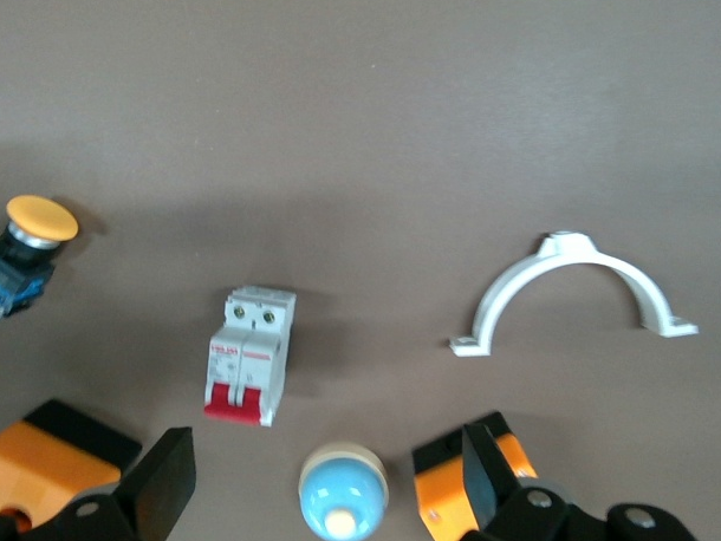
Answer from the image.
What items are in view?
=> Yellow push button, circuit breaker, white arched bracket, blue dome, gripper fingers
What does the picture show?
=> A robot gripper with orange and black fingers is above a plain grey-brown surface holding a few small parts, some of them electrical.
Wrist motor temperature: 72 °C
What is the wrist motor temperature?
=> 72 °C
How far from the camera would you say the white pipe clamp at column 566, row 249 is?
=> 27.9 centimeters
